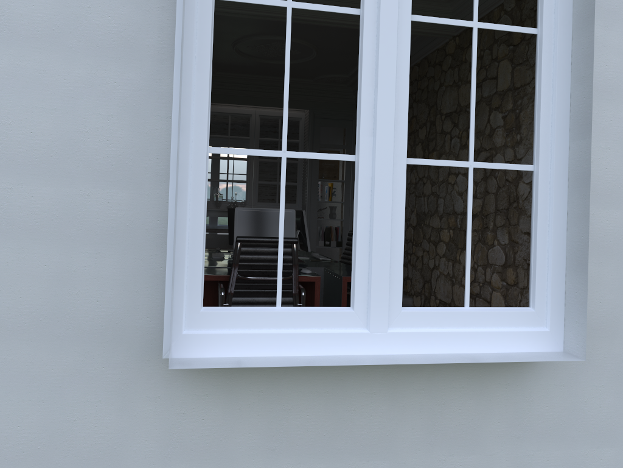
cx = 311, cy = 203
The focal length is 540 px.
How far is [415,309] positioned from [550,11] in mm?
1295

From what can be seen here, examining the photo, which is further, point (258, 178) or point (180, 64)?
point (258, 178)

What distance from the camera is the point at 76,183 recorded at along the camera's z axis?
6.27ft

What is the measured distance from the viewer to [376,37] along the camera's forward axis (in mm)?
2000

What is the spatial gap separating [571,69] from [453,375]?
51.6 inches

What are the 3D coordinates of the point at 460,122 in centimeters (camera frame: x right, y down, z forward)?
(126, -68, 454)

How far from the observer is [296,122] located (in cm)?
800

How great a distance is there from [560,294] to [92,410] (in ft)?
5.93

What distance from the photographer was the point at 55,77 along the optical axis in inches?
74.8

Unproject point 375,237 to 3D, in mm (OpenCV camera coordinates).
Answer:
(236, 123, 1978)

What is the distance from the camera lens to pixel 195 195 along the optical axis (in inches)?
73.7

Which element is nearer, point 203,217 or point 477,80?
point 203,217

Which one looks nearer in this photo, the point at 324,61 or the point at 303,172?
the point at 324,61

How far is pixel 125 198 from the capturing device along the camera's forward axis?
1.94 meters

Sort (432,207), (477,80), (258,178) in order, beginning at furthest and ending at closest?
(258,178) > (432,207) > (477,80)

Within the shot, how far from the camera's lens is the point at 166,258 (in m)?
1.97

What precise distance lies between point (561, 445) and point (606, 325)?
0.54m

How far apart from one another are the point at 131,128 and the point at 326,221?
771cm

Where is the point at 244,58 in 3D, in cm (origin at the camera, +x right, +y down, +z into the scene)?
(-80, -173, 642)

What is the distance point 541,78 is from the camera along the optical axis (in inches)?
83.9

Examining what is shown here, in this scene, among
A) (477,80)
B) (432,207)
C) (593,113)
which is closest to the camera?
(593,113)

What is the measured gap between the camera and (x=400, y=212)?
2.01m

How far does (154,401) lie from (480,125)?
3229mm
